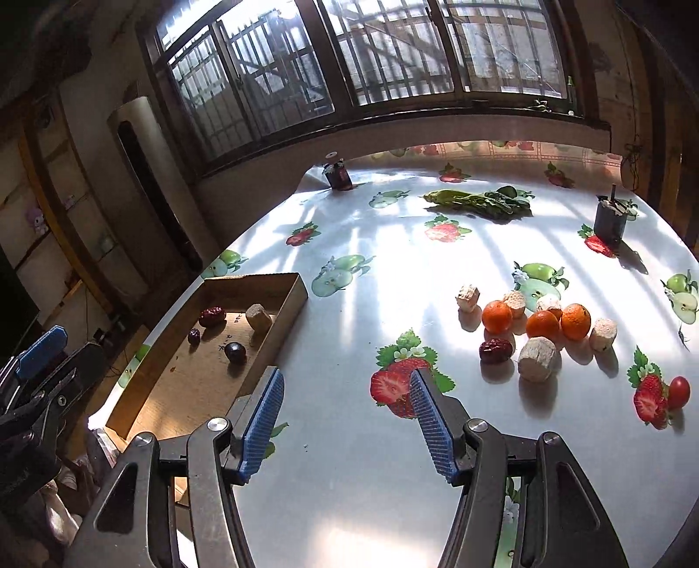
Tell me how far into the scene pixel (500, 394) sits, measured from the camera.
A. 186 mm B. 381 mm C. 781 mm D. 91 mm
A
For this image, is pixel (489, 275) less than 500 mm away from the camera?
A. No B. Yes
B
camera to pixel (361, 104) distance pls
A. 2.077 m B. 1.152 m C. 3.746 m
B
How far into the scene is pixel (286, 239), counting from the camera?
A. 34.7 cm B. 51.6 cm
B
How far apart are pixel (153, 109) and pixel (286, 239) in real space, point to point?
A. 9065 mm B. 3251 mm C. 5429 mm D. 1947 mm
D
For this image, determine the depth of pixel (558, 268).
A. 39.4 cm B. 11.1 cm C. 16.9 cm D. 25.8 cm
D
